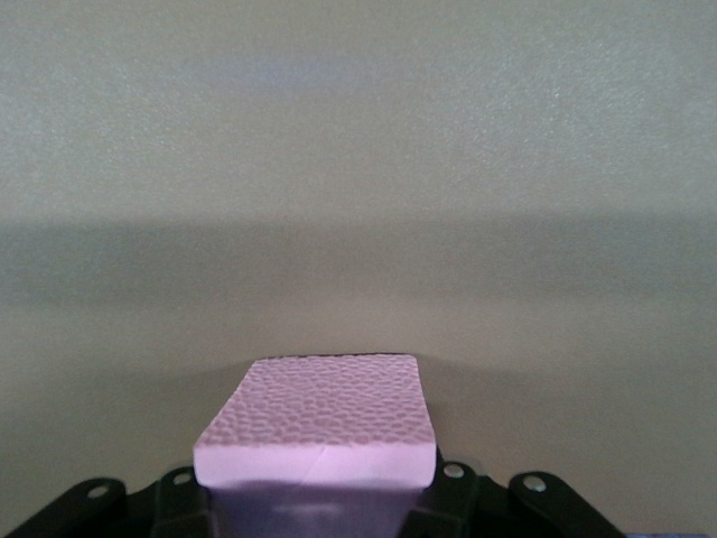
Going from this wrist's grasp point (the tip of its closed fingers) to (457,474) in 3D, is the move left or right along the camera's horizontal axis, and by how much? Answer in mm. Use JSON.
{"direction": "right", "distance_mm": 36}

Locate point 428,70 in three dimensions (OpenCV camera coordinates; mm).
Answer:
(22, -66, 143)

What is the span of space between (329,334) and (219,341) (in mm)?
41

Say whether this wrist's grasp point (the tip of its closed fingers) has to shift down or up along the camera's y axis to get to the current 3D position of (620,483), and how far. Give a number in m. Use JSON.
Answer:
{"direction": "down", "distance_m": 0.027}

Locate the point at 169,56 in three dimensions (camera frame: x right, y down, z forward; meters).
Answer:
(-0.063, -0.070, 0.141)

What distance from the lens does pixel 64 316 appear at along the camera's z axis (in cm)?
15.8

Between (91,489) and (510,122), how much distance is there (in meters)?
0.16

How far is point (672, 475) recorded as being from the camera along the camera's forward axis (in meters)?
0.17

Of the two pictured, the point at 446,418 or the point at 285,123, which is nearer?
the point at 285,123

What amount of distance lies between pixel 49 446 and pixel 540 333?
0.640 feet

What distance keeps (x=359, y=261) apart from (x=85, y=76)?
0.11 meters

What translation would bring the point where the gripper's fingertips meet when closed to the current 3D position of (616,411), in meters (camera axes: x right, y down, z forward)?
(0.111, -0.004, 0.005)

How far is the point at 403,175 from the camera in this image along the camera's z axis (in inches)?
5.89

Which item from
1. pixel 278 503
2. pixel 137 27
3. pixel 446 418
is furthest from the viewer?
pixel 446 418

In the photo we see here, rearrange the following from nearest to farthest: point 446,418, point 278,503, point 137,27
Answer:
point 278,503 → point 137,27 → point 446,418

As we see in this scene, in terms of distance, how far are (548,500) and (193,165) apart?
14.3 cm

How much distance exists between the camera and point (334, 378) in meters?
0.14

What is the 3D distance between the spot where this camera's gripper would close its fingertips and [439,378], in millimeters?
45

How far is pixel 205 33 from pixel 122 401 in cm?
13.7

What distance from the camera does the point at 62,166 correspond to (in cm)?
14.8

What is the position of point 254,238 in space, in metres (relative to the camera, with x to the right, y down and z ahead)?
(-0.037, -0.012, 0.153)

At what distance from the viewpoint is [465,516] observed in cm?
9.0

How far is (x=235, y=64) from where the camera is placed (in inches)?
5.59

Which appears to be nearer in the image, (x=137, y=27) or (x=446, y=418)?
(x=137, y=27)

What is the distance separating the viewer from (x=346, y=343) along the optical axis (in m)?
0.16

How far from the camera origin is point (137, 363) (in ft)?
0.53
